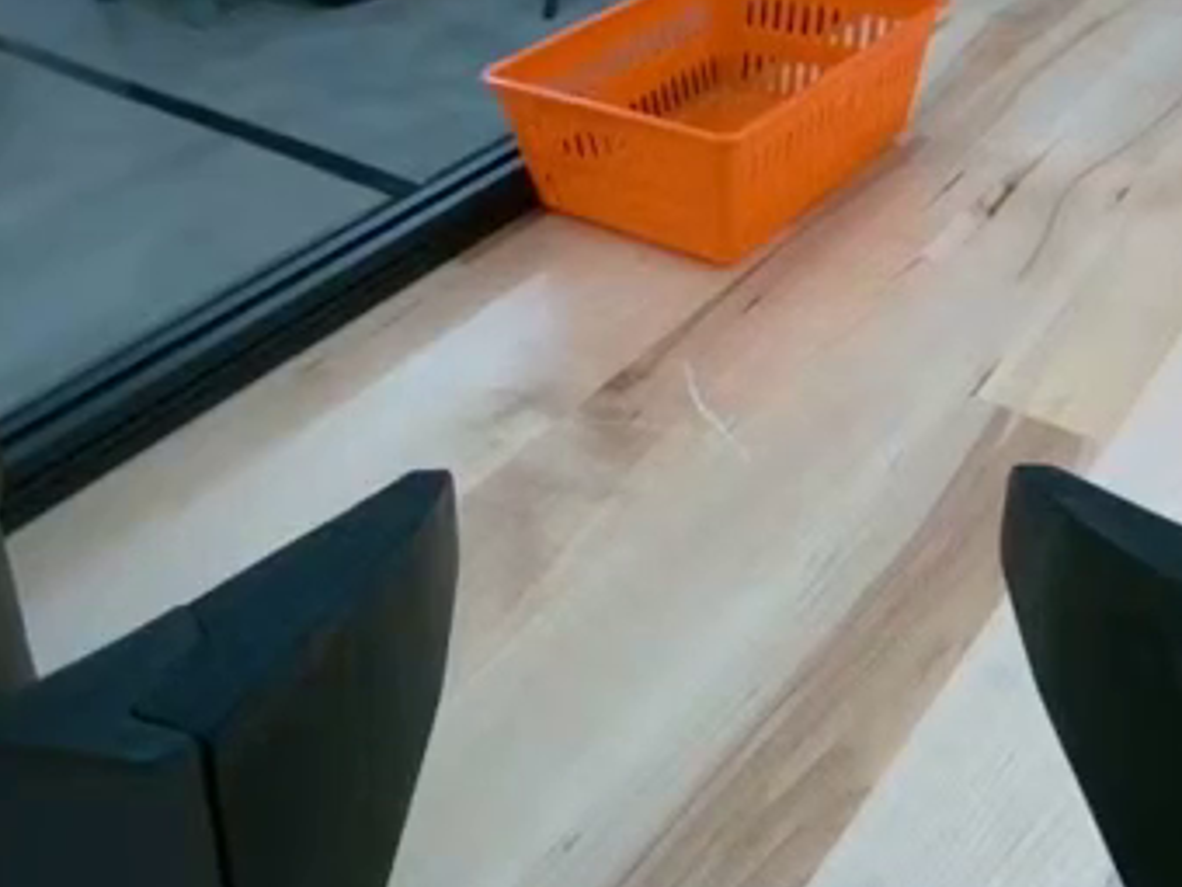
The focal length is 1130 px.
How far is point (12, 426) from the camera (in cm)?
31.7
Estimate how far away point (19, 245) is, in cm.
218.1
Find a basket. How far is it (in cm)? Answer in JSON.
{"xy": [717, 99], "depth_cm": 49.4}
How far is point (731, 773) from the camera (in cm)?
22.9
